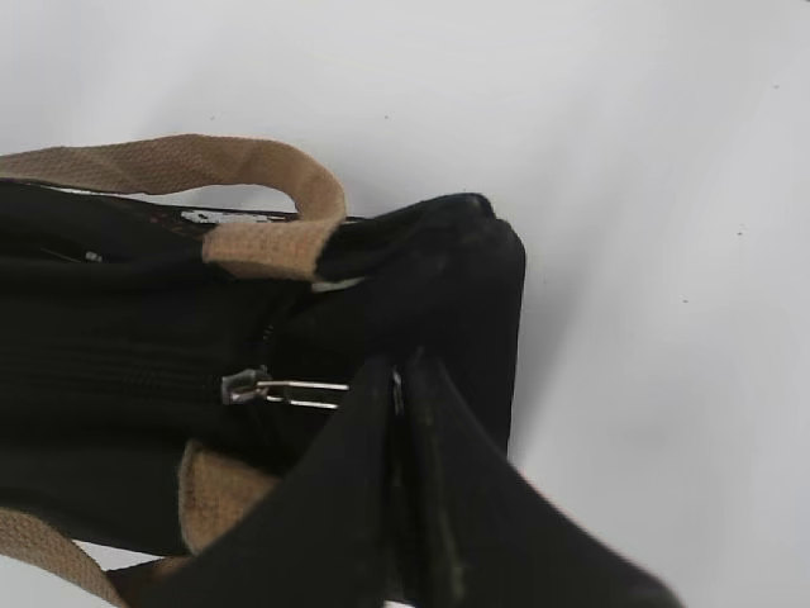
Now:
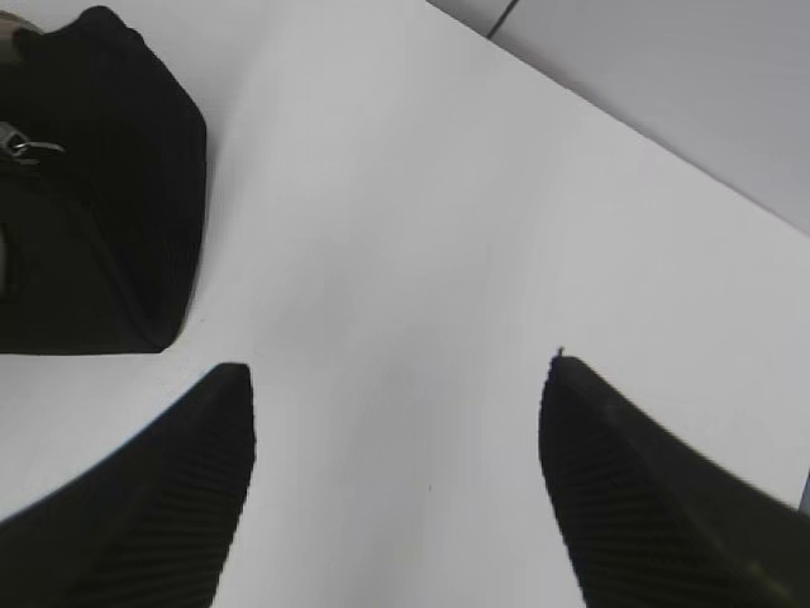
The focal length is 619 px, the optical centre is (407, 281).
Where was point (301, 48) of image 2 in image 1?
[596, 114]
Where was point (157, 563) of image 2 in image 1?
on the gripper
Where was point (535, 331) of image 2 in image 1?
out of view
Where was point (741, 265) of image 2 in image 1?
out of view
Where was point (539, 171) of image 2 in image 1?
out of view
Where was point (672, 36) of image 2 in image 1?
out of view
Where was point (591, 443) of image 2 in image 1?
on the gripper
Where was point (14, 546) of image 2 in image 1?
on the gripper
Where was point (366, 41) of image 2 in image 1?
[695, 87]
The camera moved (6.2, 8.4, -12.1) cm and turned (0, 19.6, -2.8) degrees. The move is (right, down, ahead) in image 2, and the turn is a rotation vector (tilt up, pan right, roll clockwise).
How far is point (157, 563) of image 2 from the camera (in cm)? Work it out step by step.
In image 1: it moves with the camera, so can't triangulate
Depth ≈ 7.5 cm
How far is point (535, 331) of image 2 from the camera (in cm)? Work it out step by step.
In image 1: out of view, so can't triangulate
Depth ≈ 44.2 cm
